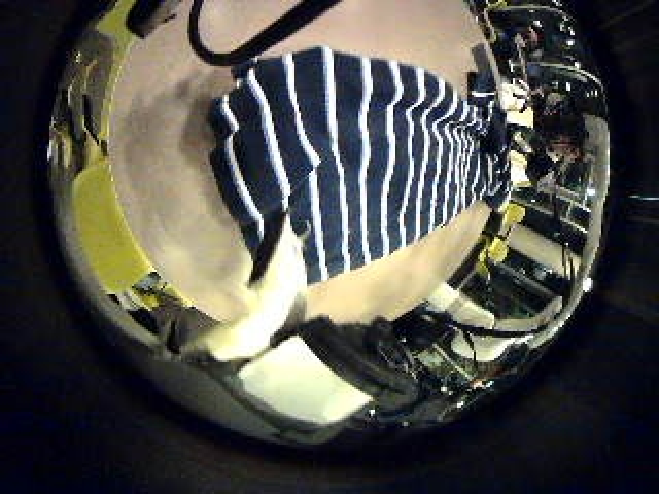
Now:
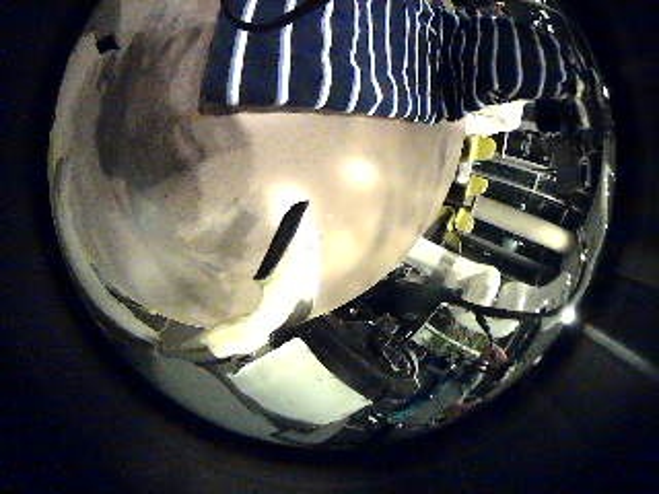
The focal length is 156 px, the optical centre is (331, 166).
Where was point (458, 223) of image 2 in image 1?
[491, 251]
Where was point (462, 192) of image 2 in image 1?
[499, 221]
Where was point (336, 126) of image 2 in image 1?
[396, 257]
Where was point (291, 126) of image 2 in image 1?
[376, 265]
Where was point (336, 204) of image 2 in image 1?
[388, 285]
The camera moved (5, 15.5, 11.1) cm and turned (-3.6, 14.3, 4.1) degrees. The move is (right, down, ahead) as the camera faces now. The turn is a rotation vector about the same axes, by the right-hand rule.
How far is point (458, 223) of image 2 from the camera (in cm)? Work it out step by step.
In image 1: (491, 251)
Lens distortion: too large to triangulate
Depth ≈ 256.1 cm
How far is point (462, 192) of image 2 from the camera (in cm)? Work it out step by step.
In image 1: (499, 221)
Lens distortion: too large to triangulate
Depth ≈ 249.7 cm
